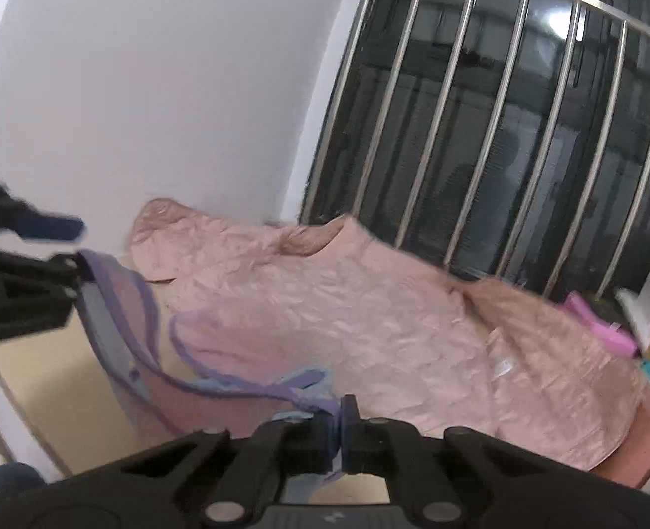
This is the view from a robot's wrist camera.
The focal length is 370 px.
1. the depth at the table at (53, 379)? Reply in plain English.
0.313 m or so.
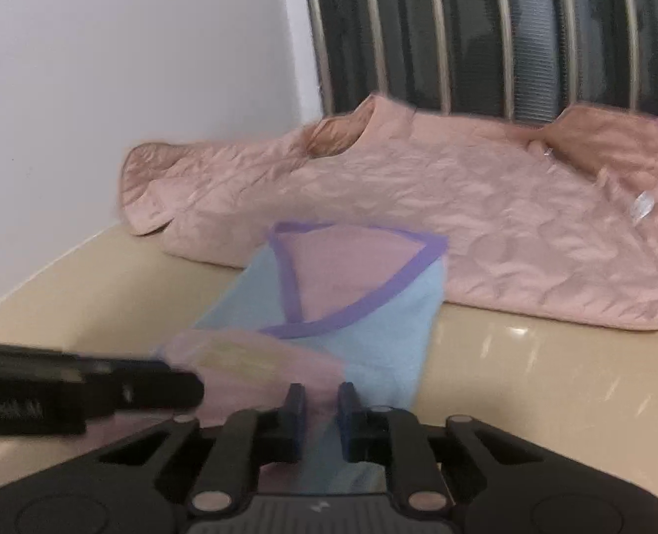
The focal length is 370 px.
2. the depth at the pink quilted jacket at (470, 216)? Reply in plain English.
0.344 m or so.
